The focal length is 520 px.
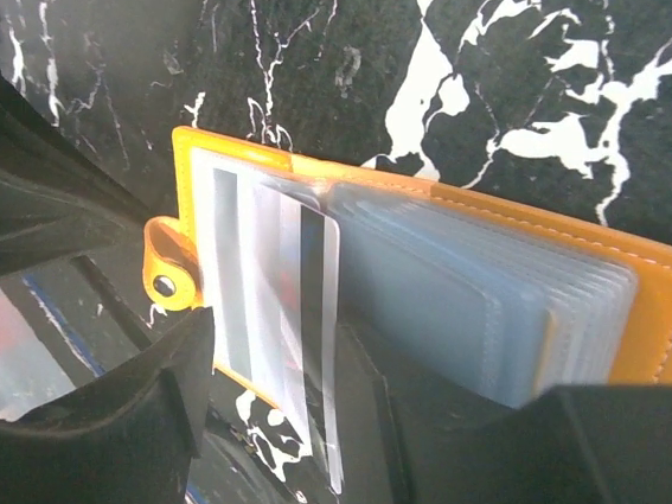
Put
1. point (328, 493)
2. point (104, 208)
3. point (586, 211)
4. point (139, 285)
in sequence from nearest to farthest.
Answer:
1. point (586, 211)
2. point (104, 208)
3. point (328, 493)
4. point (139, 285)

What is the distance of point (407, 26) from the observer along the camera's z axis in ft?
0.390

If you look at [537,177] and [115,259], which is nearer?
[537,177]

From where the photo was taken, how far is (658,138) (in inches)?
3.94

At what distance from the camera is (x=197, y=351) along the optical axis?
0.110 m

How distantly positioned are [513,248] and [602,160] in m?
0.024

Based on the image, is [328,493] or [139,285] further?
[139,285]

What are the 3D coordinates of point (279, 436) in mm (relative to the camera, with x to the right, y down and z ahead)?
(-25, 80, 220)

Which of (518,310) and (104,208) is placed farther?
(104,208)

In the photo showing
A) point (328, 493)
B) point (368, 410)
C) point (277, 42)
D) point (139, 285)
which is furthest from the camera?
point (139, 285)

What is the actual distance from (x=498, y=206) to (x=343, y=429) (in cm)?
6.1

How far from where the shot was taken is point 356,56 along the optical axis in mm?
129

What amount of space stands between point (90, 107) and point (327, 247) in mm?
145

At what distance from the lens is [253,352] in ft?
0.614

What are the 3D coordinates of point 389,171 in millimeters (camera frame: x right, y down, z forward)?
(13, -21, 136)

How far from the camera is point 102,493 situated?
5.3 cm

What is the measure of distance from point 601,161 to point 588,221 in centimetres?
1.3

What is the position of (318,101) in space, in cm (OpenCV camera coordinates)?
(-0.5, -4.1, 14.1)

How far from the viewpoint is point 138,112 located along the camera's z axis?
193 millimetres

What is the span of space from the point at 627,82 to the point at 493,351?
5.5cm

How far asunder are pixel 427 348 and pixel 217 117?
0.337 feet

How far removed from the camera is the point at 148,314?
254 mm

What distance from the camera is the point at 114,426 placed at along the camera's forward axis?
6.3cm
